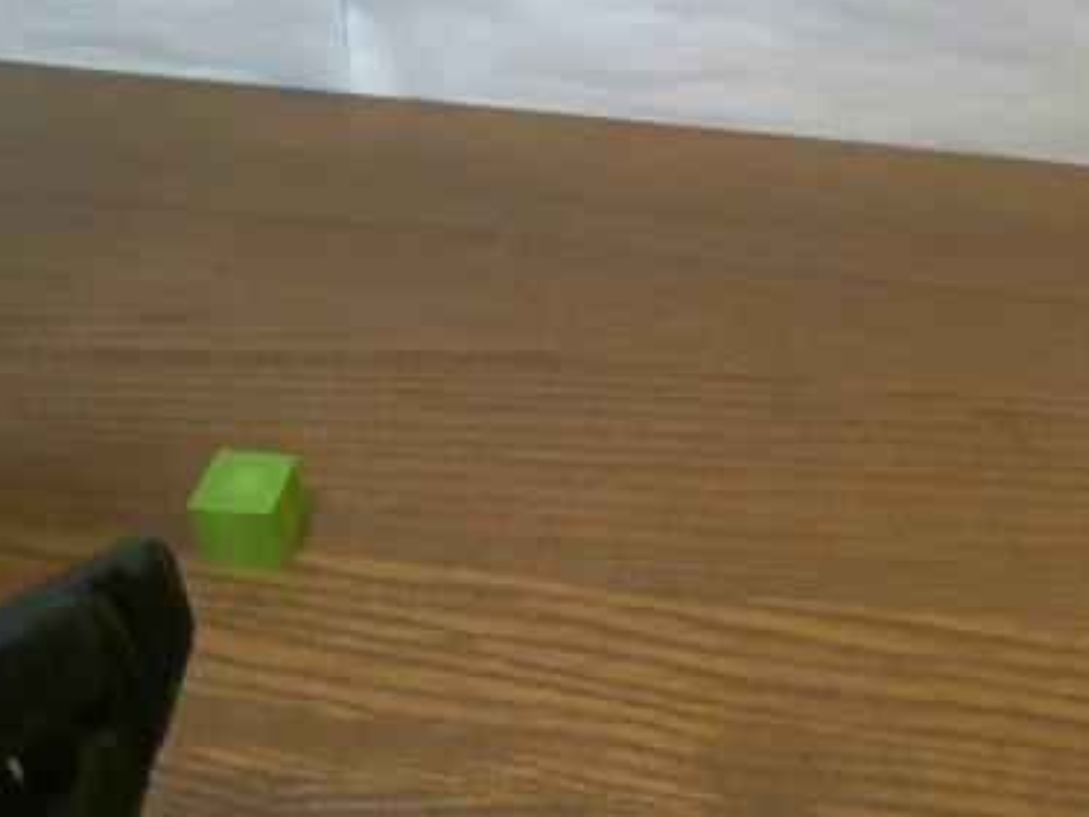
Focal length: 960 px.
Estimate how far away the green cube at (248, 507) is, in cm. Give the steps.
Real span ≈ 3.8 cm
Opposite edges: (248, 450), (248, 567)
Span in pixels = 567 − 450 = 117 px
Distance = focal length × real span ÷ span in pixels = 960 × 3.8 ÷ 117 = 31.2 cm
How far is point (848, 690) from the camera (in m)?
0.29
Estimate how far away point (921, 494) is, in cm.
35.9
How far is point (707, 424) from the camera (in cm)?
38.4
